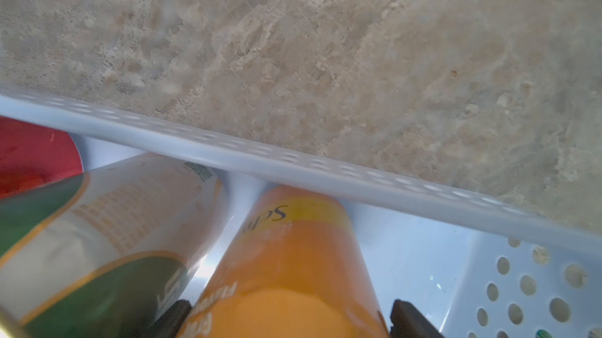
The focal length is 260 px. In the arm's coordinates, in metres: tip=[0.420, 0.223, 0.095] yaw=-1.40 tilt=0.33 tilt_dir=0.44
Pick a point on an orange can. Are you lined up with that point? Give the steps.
Orange can: at (285, 320)
Going straight down, the gripper lands at: (303, 229)
Offset right in the image ≈ 0.001 m
Offset up in the image ≈ 0.021 m, ignoring height (the point only appears below the landing spot because of the viewpoint)
Image right, in the arm's axes = (cos(yaw), sin(yaw)) = (cos(-1.40), sin(-1.40)) = (0.170, -0.985)
Image up, in the arm's axes = (-sin(yaw), cos(yaw)) = (0.985, 0.170)
Move = offset right × image right + offset up × image up = 0.001 × (0.170, -0.985) + 0.021 × (0.985, 0.170) = (0.021, 0.003) m
New position = tip + move = (0.420, 0.223) + (0.021, 0.003) = (0.441, 0.226) m
Distance to move = √(0.021² + 0.003²) = 0.021 m
Lined up (within 0.02 m)? 0.021 ≥ 0.02, so no
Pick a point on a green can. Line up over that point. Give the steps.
Green can: at (86, 251)
Going straight down, the gripper lands at: (303, 229)
Offset right in the image ≈ -0.054 m
Offset up in the image ≈ 0.031 m, ignoring height (the point only appears below the landing spot because of the viewpoint)
Image right, in the arm's axes = (cos(yaw), sin(yaw)) = (cos(-1.40), sin(-1.40)) = (0.170, -0.985)
Image up, in the arm's axes = (-sin(yaw), cos(yaw)) = (0.985, 0.170)
Move = offset right × image right + offset up × image up = -0.054 × (0.170, -0.985) + 0.031 × (0.985, 0.170) = (0.021, 0.058) m
New position = tip + move = (0.420, 0.223) + (0.021, 0.058) = (0.441, 0.281) m
Distance to move = √(0.021² + 0.058²) = 0.062 m
Lined up to begin with (within 0.02 m)? 0.062 ≥ 0.02, so no
